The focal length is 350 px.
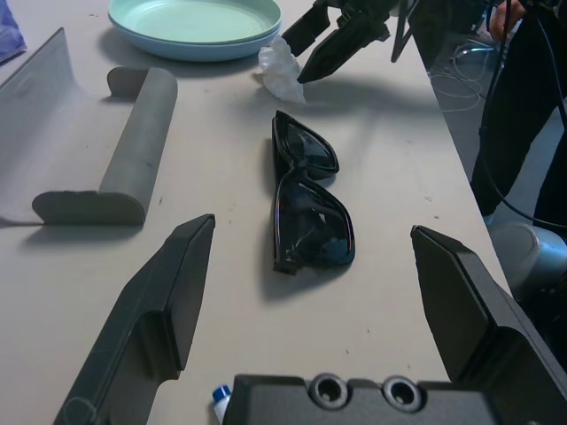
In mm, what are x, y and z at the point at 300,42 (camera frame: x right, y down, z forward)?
(18, -176, 354)

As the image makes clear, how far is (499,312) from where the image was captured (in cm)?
8.0

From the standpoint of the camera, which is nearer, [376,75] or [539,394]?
[539,394]

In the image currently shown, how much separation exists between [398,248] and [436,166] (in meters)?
0.107

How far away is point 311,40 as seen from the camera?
354 millimetres

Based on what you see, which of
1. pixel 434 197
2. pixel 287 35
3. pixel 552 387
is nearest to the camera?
pixel 552 387

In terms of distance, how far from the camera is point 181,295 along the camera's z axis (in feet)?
0.295

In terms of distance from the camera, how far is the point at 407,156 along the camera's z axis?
0.297m

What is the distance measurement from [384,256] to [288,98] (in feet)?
0.635

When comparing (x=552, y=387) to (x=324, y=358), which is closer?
(x=552, y=387)

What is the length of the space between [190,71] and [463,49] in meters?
2.847

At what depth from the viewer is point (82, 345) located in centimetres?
16.4

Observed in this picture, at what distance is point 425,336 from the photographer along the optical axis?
0.183m

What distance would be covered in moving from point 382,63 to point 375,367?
1.233 ft

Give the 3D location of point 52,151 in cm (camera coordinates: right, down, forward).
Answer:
(-16.6, -4.5, 24.9)

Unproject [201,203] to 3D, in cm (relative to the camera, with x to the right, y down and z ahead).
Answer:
(-5.4, -0.7, 23.3)

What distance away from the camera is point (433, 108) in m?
0.363

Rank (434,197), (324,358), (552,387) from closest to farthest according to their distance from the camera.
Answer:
(552,387) < (324,358) < (434,197)

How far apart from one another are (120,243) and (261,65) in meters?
0.227

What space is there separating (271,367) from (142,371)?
9.9 cm

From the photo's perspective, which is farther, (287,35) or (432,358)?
(287,35)

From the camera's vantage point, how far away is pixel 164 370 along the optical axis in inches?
3.45

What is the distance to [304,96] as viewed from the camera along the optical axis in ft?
1.145
